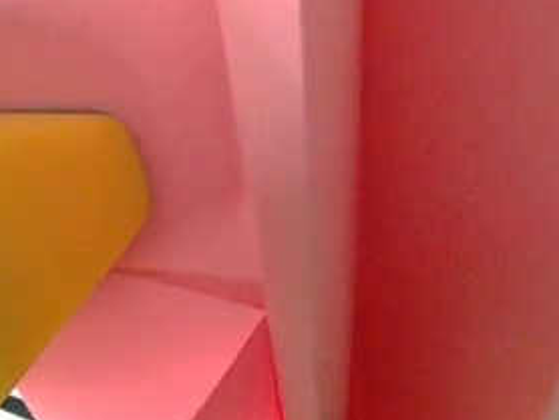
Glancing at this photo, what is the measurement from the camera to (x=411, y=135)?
10.3 centimetres

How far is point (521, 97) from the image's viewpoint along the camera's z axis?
0.10 meters

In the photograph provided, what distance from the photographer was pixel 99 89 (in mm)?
106

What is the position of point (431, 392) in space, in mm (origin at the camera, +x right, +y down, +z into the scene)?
(20, 24, 109)

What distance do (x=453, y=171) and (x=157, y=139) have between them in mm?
39

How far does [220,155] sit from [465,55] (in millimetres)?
35

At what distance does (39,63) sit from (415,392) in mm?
67

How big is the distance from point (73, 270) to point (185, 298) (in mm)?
21

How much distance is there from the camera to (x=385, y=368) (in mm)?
109

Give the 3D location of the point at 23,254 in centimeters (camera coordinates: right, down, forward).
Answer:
(-3.0, 0.5, 9.1)

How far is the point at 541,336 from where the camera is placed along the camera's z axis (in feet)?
0.35

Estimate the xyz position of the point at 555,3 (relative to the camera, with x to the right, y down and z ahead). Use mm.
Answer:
(33, -25, 99)

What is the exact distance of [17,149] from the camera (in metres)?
0.09

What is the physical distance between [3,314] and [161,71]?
39mm

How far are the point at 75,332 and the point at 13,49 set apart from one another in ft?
0.14

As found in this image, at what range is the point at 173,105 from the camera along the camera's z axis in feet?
0.35

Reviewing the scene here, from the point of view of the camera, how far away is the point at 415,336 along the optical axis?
0.11m

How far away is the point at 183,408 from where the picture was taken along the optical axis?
113 mm
